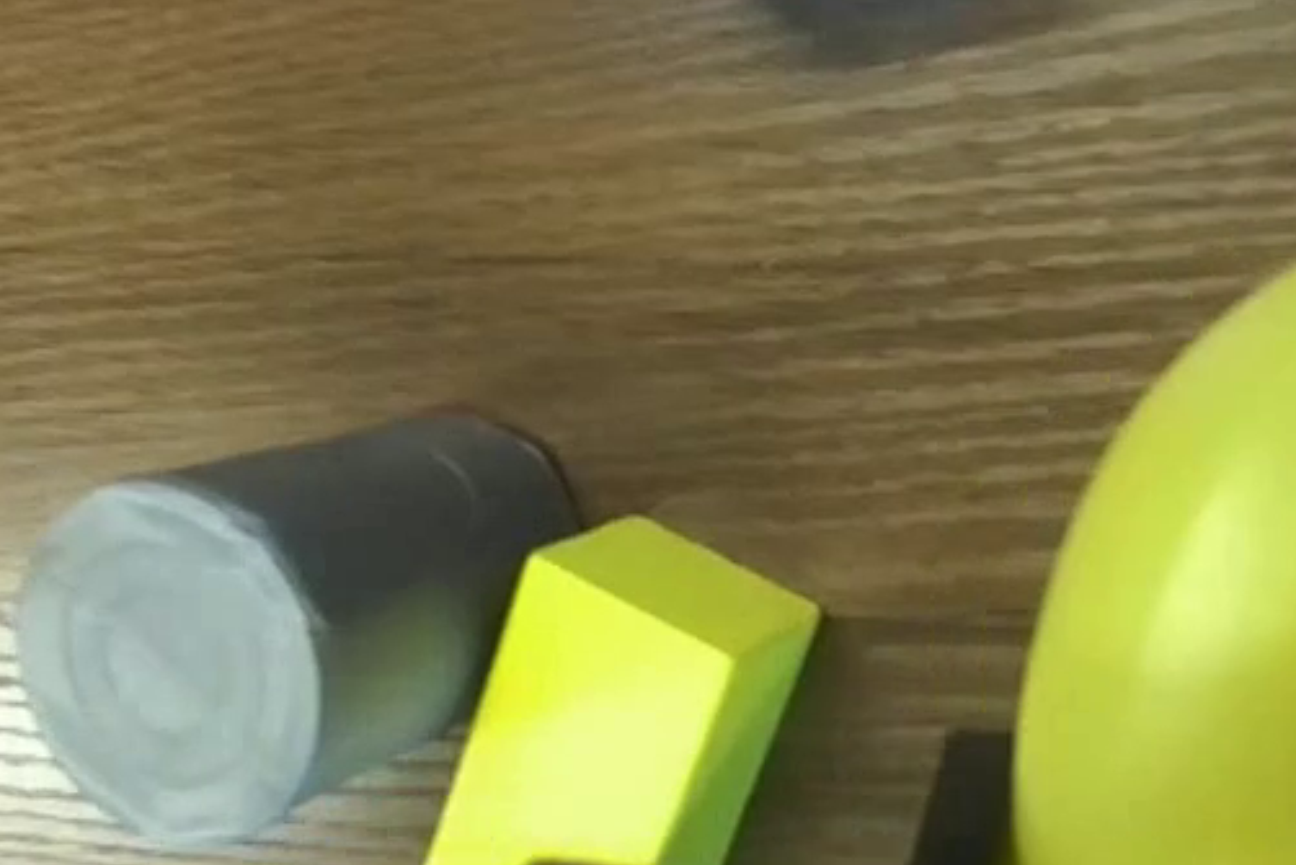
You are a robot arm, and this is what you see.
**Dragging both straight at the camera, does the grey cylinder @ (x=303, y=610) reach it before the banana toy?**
No

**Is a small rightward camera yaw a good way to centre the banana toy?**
Yes

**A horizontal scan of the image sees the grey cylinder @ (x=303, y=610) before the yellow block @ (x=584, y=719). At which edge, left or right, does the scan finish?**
Right

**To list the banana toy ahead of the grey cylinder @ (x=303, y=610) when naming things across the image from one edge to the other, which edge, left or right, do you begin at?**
Right

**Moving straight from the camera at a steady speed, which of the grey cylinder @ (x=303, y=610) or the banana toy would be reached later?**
The grey cylinder

